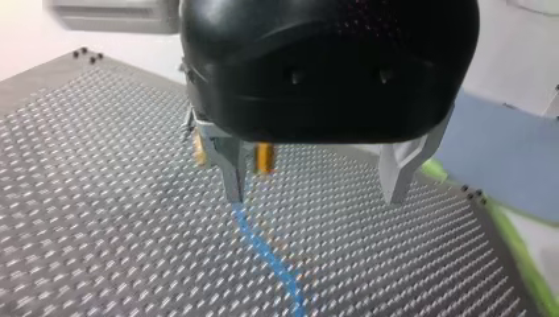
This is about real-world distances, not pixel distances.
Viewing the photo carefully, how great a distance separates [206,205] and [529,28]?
1.25 metres

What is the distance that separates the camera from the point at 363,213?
58.8 cm

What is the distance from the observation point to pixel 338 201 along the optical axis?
0.59 m

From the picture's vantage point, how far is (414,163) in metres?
0.15

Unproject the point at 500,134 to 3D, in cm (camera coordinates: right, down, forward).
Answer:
(58.0, -9.9, 107.9)

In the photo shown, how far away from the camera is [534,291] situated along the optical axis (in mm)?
572

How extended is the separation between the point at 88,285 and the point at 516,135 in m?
1.11

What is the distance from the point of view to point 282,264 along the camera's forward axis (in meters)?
0.44

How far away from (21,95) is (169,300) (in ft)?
1.26

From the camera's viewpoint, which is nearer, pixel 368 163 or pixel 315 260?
pixel 315 260

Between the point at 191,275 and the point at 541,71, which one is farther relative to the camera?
the point at 541,71

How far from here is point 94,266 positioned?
1.191 ft

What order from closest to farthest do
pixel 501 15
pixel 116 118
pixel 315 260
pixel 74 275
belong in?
pixel 74 275 < pixel 315 260 < pixel 116 118 < pixel 501 15

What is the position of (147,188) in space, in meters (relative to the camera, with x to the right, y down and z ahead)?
(-0.162, 0.020, 0.474)

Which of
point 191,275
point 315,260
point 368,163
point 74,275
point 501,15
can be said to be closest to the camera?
point 74,275

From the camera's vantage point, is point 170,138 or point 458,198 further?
point 458,198

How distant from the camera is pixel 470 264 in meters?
0.57

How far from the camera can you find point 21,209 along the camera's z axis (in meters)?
0.39

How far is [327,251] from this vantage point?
49.0 cm

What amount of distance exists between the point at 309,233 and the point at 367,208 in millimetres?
138

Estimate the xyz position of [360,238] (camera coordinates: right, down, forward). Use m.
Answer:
(0.102, 0.090, 0.534)

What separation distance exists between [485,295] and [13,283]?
52.5cm

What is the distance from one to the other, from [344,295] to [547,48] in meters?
1.25
